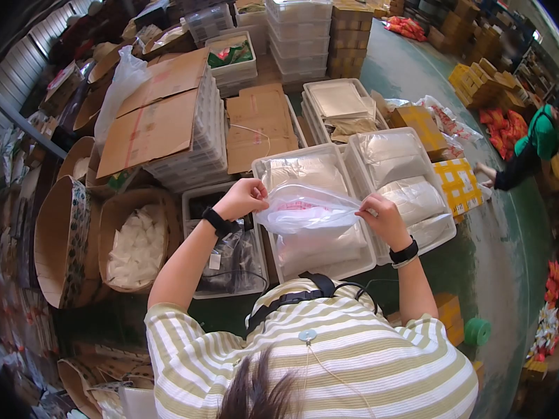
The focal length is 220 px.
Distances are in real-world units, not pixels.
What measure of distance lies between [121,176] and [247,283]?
86.6cm

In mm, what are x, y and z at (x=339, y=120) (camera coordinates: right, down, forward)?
(349, -519, 1136)

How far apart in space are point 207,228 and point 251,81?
1601 millimetres

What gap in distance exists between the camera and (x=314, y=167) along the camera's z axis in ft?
2.892

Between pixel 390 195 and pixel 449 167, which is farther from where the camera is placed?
pixel 449 167

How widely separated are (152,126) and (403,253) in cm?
92.1

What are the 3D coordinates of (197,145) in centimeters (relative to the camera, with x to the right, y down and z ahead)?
(-35.5, -27.7, 85.3)

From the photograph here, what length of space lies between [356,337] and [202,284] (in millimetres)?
842

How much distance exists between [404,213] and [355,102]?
80.4 cm

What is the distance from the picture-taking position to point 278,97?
132.9 cm

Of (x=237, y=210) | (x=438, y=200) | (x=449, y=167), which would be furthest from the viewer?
(x=449, y=167)

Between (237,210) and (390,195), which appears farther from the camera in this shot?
(390,195)

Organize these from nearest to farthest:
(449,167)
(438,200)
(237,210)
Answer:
(237,210)
(438,200)
(449,167)

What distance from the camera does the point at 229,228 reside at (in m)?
0.394

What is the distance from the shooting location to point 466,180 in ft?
2.856

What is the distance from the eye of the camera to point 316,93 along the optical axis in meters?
1.223

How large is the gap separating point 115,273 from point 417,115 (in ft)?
6.797

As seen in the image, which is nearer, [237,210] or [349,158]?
[237,210]

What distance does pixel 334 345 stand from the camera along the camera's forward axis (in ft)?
0.635

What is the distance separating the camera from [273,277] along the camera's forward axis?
1118mm

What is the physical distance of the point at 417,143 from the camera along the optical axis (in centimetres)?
87.4

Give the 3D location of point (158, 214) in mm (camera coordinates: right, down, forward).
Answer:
(-760, 34, 1198)

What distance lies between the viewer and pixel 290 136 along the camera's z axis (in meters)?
1.221
